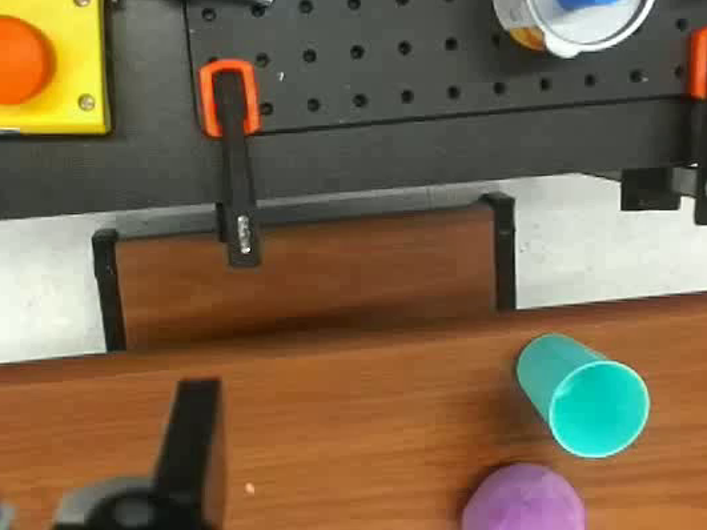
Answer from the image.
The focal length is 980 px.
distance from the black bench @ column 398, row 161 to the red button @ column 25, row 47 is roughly 0.214 m
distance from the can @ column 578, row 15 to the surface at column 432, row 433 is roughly 0.233 m
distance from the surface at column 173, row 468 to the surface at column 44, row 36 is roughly 0.360 m
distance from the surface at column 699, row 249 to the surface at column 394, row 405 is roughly 0.929 m
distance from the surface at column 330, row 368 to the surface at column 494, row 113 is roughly 0.170 m
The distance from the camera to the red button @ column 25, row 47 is 0.426 m.
